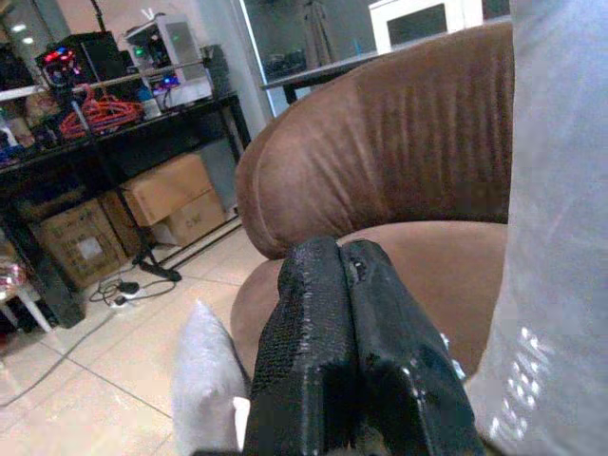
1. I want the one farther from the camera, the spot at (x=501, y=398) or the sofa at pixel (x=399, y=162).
Of the pair the spot at (x=501, y=398) and the sofa at pixel (x=399, y=162), the one farther out is the sofa at pixel (x=399, y=162).
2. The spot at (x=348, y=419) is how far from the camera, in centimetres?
The spot at (x=348, y=419) has a depth from the camera of 6.0 cm.
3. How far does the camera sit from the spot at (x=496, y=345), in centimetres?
The z-distance from the camera to the spot at (x=496, y=345) is 32.3 cm.
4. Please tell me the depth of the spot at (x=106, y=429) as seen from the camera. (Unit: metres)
Relative to the camera, the spot at (x=106, y=429) sits at a depth of 1.076 m.
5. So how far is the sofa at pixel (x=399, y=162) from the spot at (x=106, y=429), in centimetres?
Measured point to point, the sofa at pixel (x=399, y=162) and the spot at (x=106, y=429) are 107.2 cm apart.
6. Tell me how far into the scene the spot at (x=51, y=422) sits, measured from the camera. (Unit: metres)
The camera sees the spot at (x=51, y=422) at a depth of 1.167 m.
